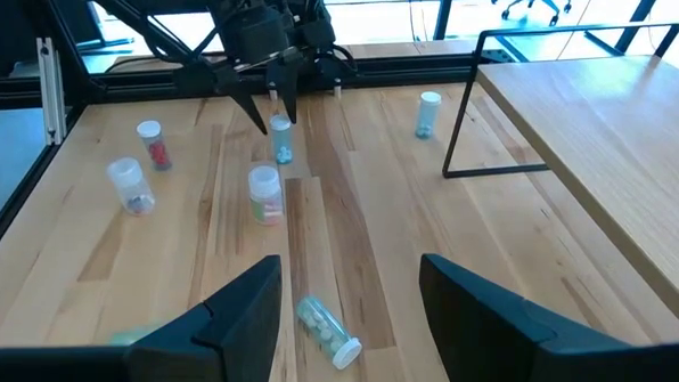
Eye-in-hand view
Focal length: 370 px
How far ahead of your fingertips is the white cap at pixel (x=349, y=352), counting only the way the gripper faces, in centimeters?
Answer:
14.1 cm.
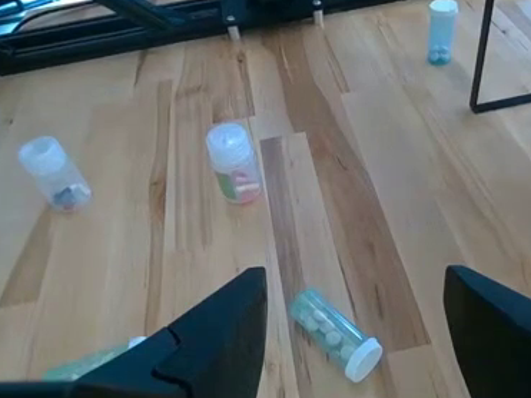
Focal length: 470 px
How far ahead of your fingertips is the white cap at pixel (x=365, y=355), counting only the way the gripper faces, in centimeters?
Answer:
12.7 cm.
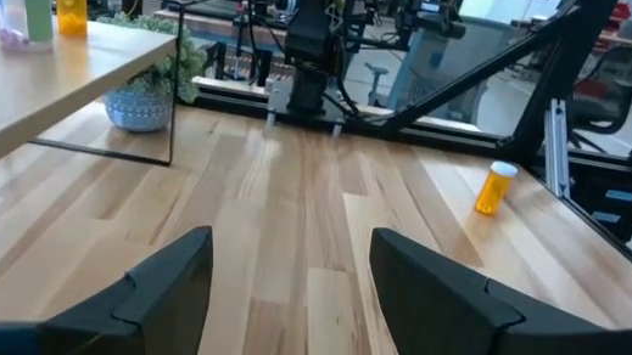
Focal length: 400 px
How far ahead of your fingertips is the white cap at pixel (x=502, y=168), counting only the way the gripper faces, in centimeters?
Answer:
33.4 cm.
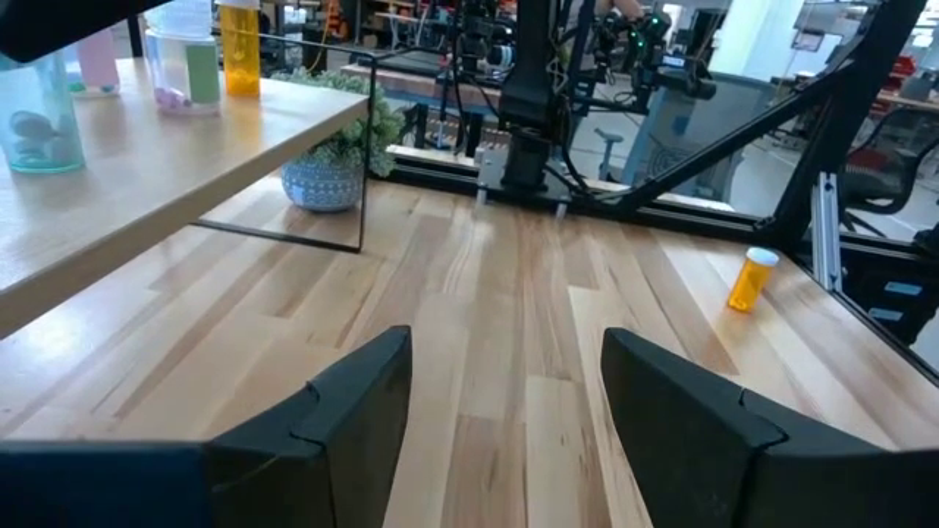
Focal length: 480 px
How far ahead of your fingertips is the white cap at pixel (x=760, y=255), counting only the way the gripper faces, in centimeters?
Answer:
33.4 cm.
